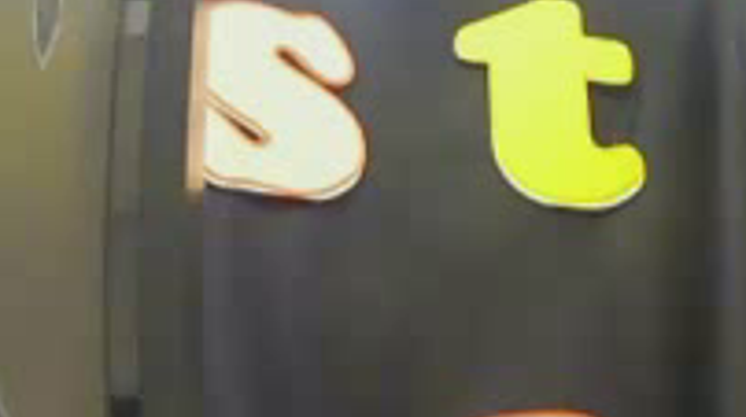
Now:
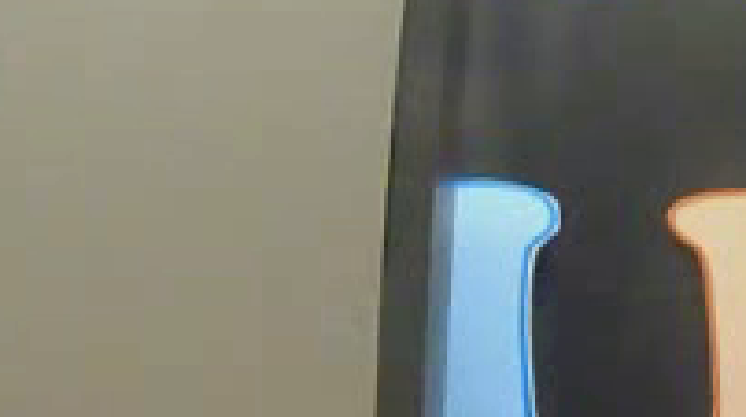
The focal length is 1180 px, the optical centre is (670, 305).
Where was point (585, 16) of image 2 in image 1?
[322, 243]
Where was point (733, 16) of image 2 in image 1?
[476, 226]
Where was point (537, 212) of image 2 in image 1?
out of view
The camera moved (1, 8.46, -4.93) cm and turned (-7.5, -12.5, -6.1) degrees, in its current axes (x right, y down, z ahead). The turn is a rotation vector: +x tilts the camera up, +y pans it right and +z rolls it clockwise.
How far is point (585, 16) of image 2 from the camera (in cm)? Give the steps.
In image 1: (322, 243)
Lens distortion: too large to triangulate
Depth ~ 100.5 cm
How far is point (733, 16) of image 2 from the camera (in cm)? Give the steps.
In image 1: (476, 226)
Lens distortion: too large to triangulate
Depth ~ 106.0 cm
